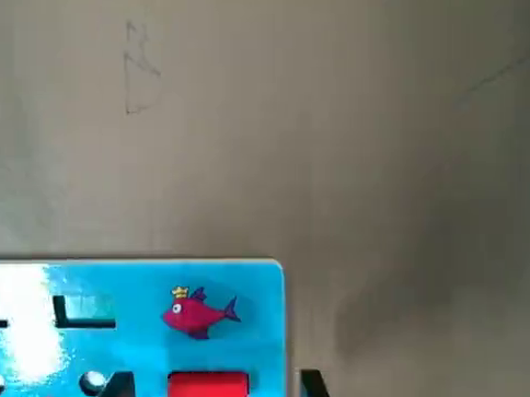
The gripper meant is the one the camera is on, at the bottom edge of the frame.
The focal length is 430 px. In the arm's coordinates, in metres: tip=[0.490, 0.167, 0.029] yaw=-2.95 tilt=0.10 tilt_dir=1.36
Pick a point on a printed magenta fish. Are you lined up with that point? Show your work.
Printed magenta fish: at (200, 310)
Going straight down, the gripper lands at: (224, 357)
Gap right in the image ≈ -0.010 m
Gap up in the image ≈ 0.020 m
Image right, in the arm's axes = (cos(yaw), sin(yaw)) = (cos(-2.95), sin(-2.95)) = (-0.982, -0.190)
Image up, in the arm's axes = (-sin(yaw), cos(yaw)) = (0.190, -0.982)
Move = gap right × image right + gap up × image up = -0.010 × (-0.982, -0.190) + 0.020 × (0.190, -0.982) = (0.014, -0.018) m
New position = tip + move = (0.490, 0.167) + (0.014, -0.018) = (0.504, 0.149) m
Distance to move = √(0.014² + (-0.018)²) = 0.023 m
Lined up (within 0.02 m)? 0.023 ≥ 0.02, so no
